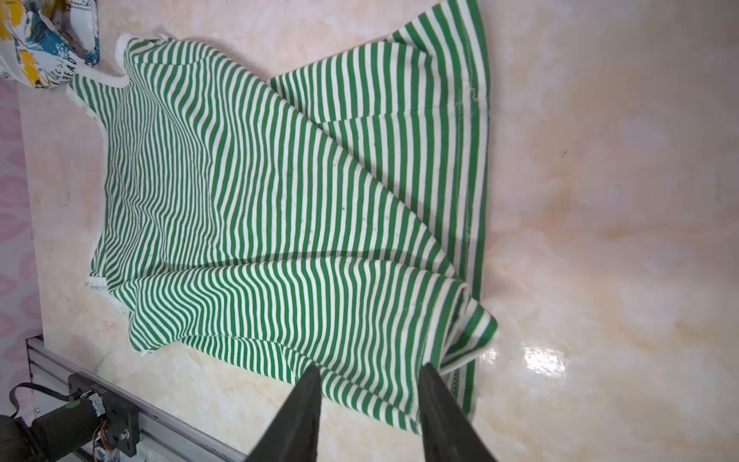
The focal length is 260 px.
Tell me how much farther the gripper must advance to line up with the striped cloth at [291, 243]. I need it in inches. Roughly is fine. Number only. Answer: 5
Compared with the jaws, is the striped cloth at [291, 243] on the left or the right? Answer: left
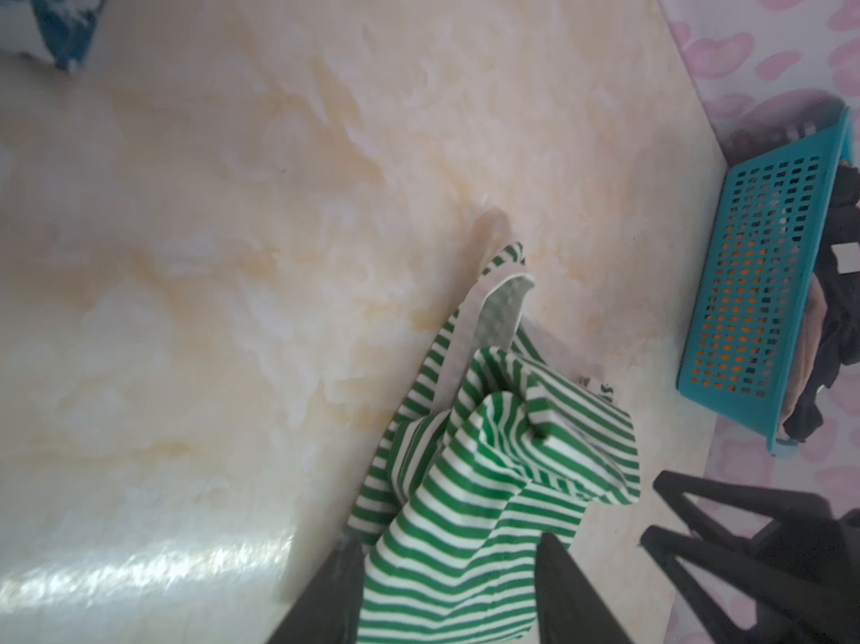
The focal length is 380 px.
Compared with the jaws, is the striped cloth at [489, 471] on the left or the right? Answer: right
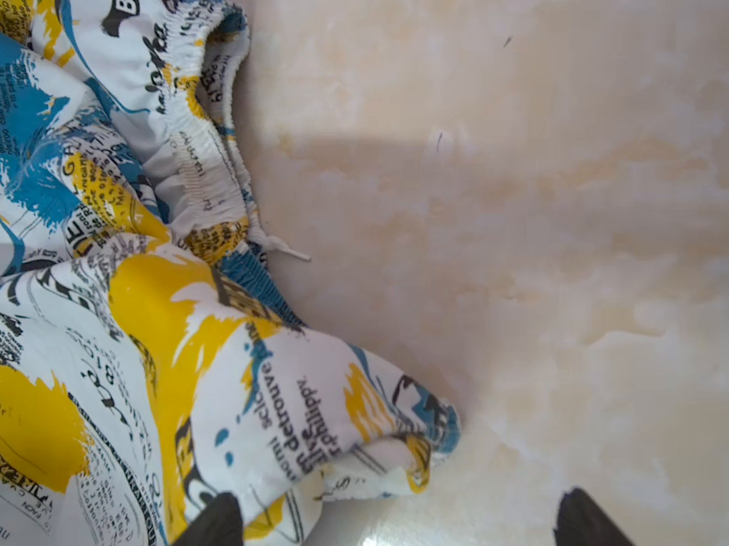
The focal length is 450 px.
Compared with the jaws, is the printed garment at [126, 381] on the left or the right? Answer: left
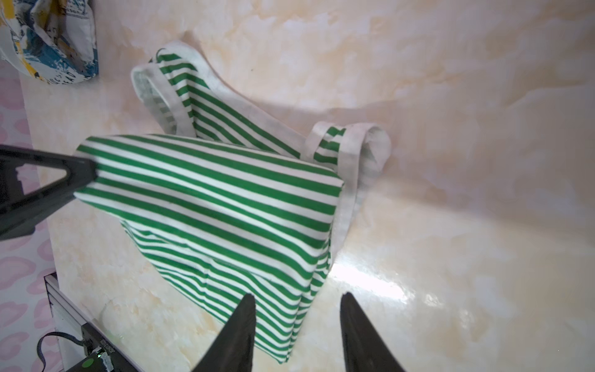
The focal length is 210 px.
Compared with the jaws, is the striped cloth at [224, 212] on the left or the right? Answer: left
